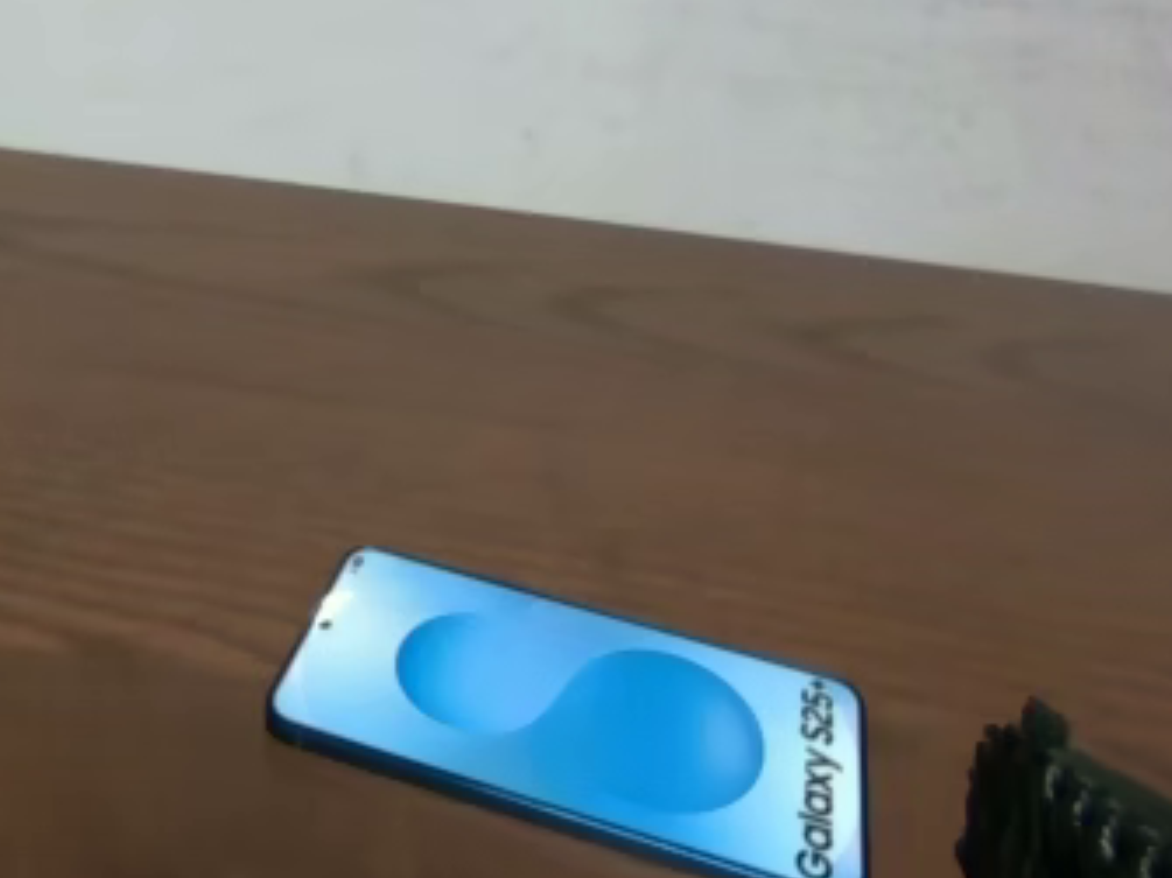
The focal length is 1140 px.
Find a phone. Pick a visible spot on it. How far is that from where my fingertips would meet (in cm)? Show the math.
Where the fingertips would meet: pixel (416, 795), depth ≈ 9.5 cm
Phone: pixel (634, 736), depth ≈ 30.8 cm
Forward = object depth - fingertip depth = 30.8 - 9.5 = 21.3 cm
Right of the fingertips ≈ 5.7 cm
Down from the fingertips ≈ 5.9 cm
Straight-line distance = sqrt(forward^2 + right^2 + down^2) = sqrt(21.3^2 + 5.7^2 + 5.9^2) = 22.8 cm
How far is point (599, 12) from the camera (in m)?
0.561
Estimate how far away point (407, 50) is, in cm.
57.7
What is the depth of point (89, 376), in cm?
44.1
